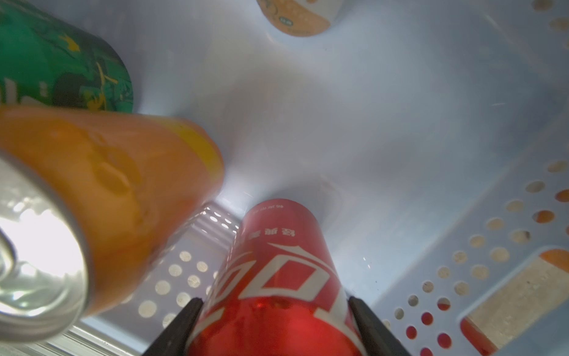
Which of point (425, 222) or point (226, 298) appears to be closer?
point (226, 298)

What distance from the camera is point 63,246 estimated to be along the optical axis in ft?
0.153

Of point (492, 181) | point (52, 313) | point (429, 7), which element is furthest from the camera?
point (492, 181)

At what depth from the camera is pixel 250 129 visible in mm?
153

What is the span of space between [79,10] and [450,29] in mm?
237

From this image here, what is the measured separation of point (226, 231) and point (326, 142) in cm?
10.6

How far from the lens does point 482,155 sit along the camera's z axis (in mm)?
156

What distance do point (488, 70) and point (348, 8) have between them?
0.322 ft

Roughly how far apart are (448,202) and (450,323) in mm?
78

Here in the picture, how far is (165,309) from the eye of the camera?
0.381ft

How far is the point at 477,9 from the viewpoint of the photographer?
0.134m

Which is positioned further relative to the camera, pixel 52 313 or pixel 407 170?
pixel 407 170

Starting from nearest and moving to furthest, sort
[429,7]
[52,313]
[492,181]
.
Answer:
[52,313]
[429,7]
[492,181]

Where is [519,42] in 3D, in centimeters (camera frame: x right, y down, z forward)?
(14.2, -7.6, 13.6)

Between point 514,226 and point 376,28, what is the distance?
14.5 cm

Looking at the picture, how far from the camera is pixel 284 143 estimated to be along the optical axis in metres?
0.155

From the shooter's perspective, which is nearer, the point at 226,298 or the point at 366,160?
the point at 226,298

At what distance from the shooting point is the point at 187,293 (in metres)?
0.135

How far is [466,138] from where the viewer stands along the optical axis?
154 mm

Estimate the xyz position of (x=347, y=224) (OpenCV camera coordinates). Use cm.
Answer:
(5.1, 3.6, 17.0)

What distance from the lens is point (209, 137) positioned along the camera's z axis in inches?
5.80

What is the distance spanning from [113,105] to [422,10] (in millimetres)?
198

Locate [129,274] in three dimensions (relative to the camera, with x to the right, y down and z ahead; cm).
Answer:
(-4.7, 2.7, 5.9)
